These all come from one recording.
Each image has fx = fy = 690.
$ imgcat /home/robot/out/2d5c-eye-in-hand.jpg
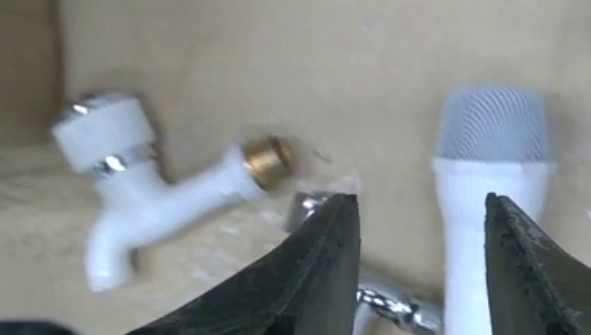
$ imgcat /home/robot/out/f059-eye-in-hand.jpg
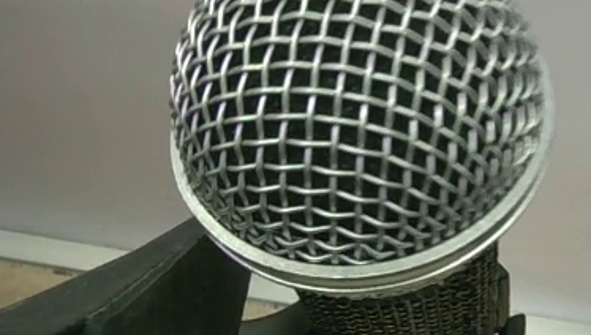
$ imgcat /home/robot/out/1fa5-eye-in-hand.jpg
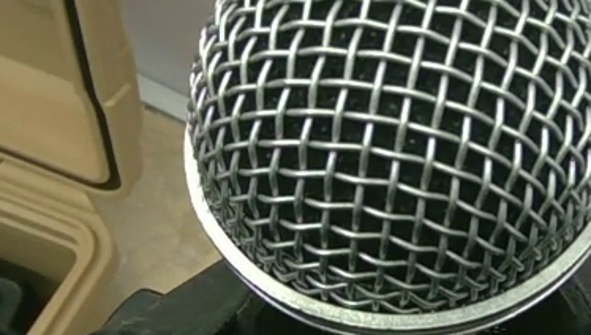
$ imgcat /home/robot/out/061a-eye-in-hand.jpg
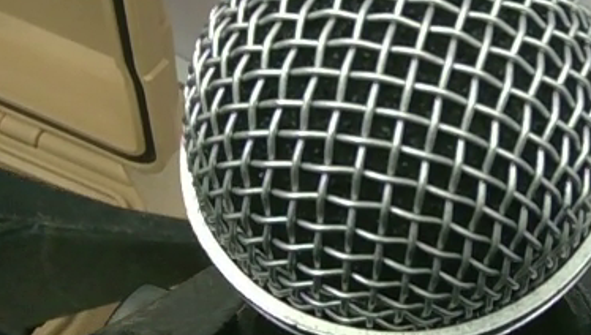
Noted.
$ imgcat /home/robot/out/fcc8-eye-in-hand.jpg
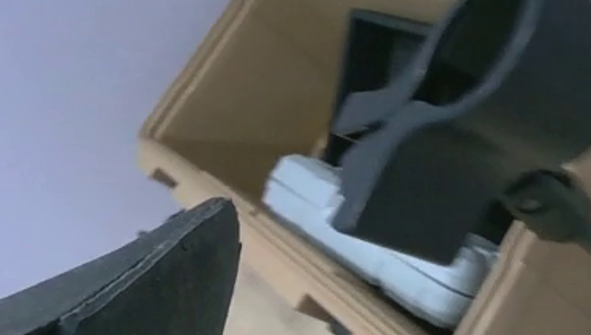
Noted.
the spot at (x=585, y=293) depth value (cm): 36.7
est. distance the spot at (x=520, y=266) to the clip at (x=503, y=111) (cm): 16.2
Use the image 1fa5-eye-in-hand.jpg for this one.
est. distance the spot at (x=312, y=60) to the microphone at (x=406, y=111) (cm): 1.2
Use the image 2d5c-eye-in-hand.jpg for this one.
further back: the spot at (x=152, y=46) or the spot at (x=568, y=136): spot at (x=152, y=46)
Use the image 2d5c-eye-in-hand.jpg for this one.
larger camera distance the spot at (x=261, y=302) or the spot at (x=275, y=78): spot at (x=275, y=78)
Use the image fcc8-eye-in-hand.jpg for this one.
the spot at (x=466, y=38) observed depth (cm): 19.2
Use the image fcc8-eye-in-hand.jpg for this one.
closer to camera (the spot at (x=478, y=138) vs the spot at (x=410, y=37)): spot at (x=478, y=138)
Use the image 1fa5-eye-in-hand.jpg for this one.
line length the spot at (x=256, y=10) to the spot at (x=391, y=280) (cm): 3.6
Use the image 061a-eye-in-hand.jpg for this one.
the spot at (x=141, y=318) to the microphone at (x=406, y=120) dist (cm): 4.4
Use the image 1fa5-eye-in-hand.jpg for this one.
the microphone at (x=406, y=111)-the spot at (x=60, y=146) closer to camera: microphone at (x=406, y=111)
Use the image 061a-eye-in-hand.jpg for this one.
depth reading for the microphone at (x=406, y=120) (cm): 7.5
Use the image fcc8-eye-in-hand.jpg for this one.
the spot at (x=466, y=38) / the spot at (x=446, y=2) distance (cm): 29.8
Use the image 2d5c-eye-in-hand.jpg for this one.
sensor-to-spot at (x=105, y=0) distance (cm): 35.2
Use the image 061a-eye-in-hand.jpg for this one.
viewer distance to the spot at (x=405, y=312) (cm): 8.3
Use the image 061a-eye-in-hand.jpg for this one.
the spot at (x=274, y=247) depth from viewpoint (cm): 8.4
